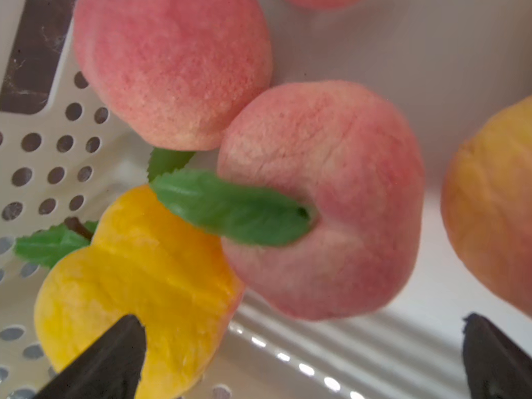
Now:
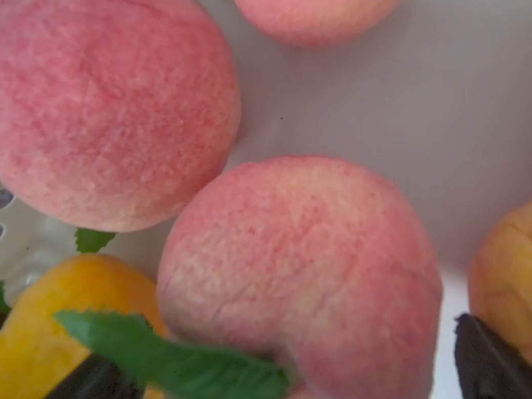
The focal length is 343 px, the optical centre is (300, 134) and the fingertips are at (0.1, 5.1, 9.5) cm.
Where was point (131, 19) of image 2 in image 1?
out of view
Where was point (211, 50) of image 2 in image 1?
[250, 9]
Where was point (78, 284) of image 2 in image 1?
[150, 202]
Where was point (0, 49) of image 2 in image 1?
[115, 6]
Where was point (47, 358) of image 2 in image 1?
[117, 249]
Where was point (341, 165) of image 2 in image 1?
[345, 81]
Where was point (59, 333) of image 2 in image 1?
[124, 231]
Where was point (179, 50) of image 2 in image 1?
[229, 5]
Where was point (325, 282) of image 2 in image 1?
[331, 139]
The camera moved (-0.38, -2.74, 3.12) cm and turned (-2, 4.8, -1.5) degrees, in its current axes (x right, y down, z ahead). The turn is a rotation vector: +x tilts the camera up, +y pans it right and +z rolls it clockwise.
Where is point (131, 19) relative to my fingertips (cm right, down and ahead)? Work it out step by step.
In image 1: out of view, so can't triangulate
Estimated depth ≈ 7.9 cm
Right of the camera = (x - centre x) · depth / focal length = (131 - 300) · 7.9 / 343 = -3.9 cm
Down from the camera = (y - centre y) · depth / focal length = (19 - 134) · 7.9 / 343 = -2.6 cm
Offset = (right, down, depth) - fingertips = (-3.9, -2.6, 7.9) - (0.1, 5.1, 9.5) = (-4.0, -7.7, -1.6) cm
If I closed now, would that point be between the fingertips? no
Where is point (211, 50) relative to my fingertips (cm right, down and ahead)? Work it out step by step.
In image 1: (250, 9)
Lens distortion: small, but non-square pixels can throw off triangulation
Estimated depth ≈ 9.0 cm
Right of the camera = (x - centre x) · depth / focal length = (211 - 300) · 9.0 / 343 = -2.3 cm
Down from the camera = (y - centre y) · depth / focal length = (50 - 134) · 9.0 / 343 = -2.2 cm
Offset = (right, down, depth) - fingertips = (-2.3, -2.2, 9.0) - (0.1, 5.1, 9.5) = (-2.4, -7.3, -0.5) cm
If I closed now, would that point be between the fingertips? no
